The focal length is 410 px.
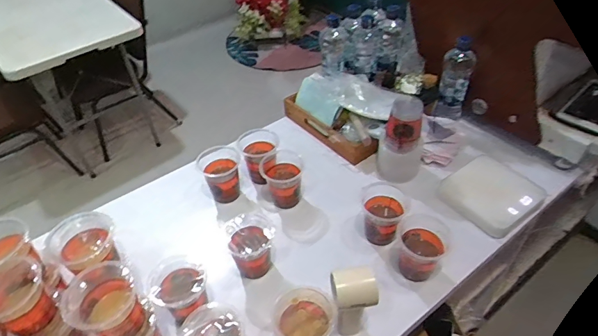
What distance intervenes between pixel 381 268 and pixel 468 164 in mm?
331

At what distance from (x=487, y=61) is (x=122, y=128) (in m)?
1.992

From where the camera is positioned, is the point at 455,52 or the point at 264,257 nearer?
the point at 264,257

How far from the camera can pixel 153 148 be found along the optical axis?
7.689 ft

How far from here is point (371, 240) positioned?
777 mm

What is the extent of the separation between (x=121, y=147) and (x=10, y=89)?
0.585 meters

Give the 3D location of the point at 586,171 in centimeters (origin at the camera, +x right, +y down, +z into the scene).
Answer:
(62.4, 0.8, 88.7)

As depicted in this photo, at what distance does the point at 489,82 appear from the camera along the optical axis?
947mm

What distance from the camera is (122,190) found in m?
2.301

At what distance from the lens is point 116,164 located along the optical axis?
231.4 cm

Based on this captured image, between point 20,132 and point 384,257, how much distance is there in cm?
211.2

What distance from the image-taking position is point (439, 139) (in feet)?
3.047

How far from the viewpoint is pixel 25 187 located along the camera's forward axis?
2.117 meters

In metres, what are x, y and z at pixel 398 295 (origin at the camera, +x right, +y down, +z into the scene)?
(0.173, 0.221, 0.708)

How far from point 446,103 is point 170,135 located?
1755mm

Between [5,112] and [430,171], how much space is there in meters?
2.142

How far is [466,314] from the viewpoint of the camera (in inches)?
42.32

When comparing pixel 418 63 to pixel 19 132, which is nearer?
pixel 418 63

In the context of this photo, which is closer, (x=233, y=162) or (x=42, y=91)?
(x=233, y=162)

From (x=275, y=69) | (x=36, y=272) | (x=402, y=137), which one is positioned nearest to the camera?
(x=36, y=272)

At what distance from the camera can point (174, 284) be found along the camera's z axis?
26.49 inches

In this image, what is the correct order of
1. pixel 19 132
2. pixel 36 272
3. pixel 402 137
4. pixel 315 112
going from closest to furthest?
pixel 36 272, pixel 402 137, pixel 315 112, pixel 19 132

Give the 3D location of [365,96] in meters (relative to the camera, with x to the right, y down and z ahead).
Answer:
(0.154, -0.167, 0.949)
